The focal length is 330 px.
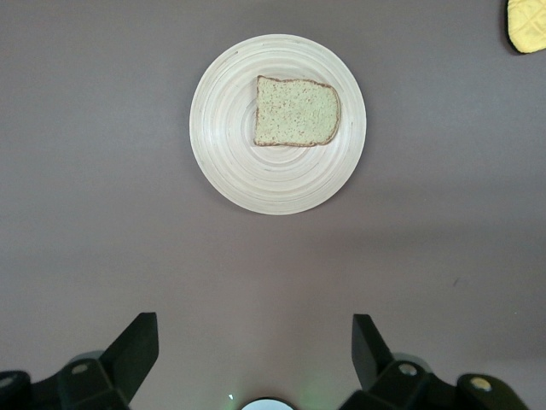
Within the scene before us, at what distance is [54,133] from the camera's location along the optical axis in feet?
2.001

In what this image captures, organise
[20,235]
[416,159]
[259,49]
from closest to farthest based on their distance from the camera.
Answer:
[259,49] → [416,159] → [20,235]

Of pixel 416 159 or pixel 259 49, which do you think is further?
pixel 416 159

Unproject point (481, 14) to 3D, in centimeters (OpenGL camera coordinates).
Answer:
(35.0, 32.9, -55.8)

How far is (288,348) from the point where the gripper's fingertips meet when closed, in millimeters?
559

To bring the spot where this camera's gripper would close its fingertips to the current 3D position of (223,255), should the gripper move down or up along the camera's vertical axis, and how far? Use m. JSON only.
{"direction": "down", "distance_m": 0.030}

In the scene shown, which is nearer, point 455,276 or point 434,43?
point 434,43

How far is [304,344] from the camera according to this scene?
2.210ft

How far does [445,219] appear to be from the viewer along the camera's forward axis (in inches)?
24.49

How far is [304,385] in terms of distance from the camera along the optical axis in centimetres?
69.1

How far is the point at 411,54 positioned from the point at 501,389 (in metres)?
0.603

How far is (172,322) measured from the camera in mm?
672

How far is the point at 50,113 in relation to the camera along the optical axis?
1.980 ft

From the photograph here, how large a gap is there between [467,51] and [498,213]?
298 millimetres

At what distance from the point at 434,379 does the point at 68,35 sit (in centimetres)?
72.7

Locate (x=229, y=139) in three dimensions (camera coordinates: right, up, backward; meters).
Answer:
(-0.084, 0.123, -0.592)

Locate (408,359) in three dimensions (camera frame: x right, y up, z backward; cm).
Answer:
(27.2, -30.9, -67.4)

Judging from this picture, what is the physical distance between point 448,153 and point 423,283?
0.252 m

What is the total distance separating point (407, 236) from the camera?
2.066 feet

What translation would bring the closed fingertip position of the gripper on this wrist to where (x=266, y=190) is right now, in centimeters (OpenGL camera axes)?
(-0.6, 9.4, -43.4)

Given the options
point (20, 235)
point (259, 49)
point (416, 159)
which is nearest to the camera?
point (259, 49)

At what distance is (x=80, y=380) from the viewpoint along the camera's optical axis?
0.330 feet

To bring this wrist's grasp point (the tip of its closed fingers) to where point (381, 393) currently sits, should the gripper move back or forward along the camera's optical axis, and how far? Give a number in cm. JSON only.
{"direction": "back", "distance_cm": 7.2}

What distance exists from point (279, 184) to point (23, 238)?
0.518m

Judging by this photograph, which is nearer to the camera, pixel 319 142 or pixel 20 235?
pixel 319 142

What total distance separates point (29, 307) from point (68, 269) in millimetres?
124

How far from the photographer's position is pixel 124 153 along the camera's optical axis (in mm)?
614
